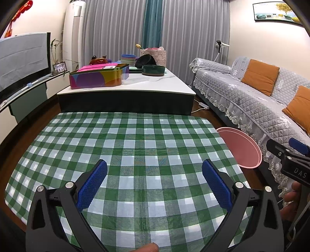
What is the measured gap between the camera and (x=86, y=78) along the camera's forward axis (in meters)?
0.398

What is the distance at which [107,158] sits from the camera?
270 mm

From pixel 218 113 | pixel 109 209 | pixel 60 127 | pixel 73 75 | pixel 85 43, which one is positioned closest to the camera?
pixel 109 209

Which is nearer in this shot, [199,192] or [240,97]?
[199,192]

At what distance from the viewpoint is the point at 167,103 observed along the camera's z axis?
43.9 centimetres

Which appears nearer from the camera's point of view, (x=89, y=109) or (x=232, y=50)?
(x=89, y=109)

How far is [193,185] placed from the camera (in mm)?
226

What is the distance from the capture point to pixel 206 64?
1.518 m

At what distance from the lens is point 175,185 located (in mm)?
226

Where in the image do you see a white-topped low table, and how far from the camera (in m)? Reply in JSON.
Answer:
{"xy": [125, 87], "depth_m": 0.426}

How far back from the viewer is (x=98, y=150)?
0.949 ft

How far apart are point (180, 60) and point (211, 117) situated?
55.27 inches

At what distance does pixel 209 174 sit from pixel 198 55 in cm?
243.4

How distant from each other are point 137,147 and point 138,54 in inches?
81.65

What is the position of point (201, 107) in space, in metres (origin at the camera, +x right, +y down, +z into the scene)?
(0.556, -0.230, 1.358)

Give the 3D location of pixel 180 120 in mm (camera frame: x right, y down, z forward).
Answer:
(96, -24, 450)

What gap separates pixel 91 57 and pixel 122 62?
1.583 m

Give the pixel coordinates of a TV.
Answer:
[21,58]

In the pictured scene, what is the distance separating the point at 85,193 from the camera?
65 mm

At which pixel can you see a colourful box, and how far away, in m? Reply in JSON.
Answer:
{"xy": [98, 77], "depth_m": 0.401}
